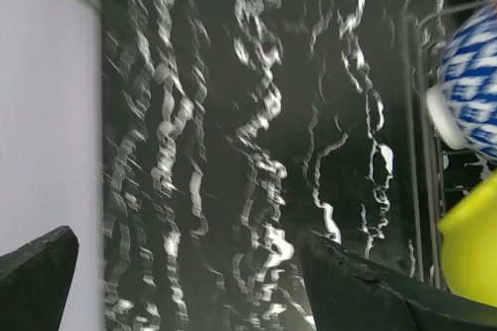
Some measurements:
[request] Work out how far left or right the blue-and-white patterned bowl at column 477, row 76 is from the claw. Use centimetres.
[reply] 16.5 centimetres to the right
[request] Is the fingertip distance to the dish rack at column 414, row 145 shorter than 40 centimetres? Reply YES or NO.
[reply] YES
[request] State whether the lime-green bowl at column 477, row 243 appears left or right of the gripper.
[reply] right
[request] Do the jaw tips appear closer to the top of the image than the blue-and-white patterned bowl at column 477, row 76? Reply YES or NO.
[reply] NO
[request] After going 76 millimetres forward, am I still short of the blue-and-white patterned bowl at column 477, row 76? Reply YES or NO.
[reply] YES
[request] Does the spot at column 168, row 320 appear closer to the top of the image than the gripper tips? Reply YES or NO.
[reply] NO
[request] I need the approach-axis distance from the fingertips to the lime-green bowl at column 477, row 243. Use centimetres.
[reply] 3.7 centimetres
